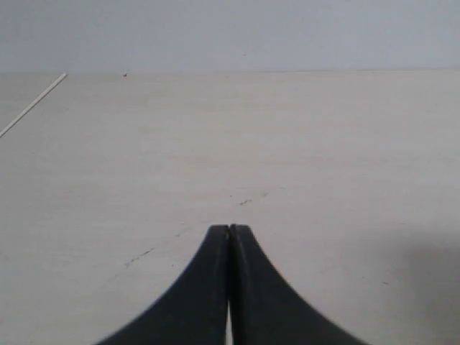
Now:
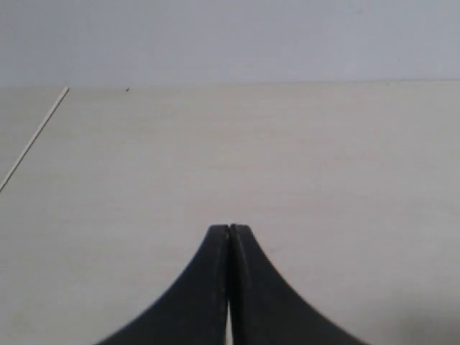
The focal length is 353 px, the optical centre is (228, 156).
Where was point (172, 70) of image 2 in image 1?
[171, 55]
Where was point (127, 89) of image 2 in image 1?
[124, 75]
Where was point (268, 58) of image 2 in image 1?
[264, 42]
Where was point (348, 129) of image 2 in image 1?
[343, 102]
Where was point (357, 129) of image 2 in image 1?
[352, 101]
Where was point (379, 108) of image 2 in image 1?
[373, 87]
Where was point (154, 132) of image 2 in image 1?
[151, 104]
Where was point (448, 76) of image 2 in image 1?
[439, 62]
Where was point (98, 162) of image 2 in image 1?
[93, 127]
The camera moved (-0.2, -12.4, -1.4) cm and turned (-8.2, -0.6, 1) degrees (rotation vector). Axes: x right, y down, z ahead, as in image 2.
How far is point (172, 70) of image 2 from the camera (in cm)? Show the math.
In image 1: (171, 55)
Lens distortion: small
Without the rotation = (171, 55) rotated by (8.2, 0.6, -1) degrees = (170, -1)
Shift in y = -1 - 70 = -71 px
Pixels from centre = -1 - 156 = -157 px
Depth = (focal length × move down - pixels from centre × move ahead) / shift = (353 × (-12.4) - (-157) × (-1.4)) / (-71) = (-4377.2 - 219.8) / (-71) = -4597 / (-71) = 64.7 cm
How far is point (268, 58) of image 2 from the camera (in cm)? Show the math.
In image 1: (264, 42)
Lens distortion: small
Without the rotation = (264, 42) rotated by (8.2, 0.6, -1) degrees = (267, -18)
Shift in y = -18 - 58 = -76 px
Pixels from centre = -18 - 156 = -174 px
Depth = (focal length × move down - pixels from centre × move ahead) / shift = (353 × (-12.4) - (-174) × (-1.4)) / (-76) = (-4377.2 - 243.6) / (-76) = -4620.8 / (-76) = 60.8 cm
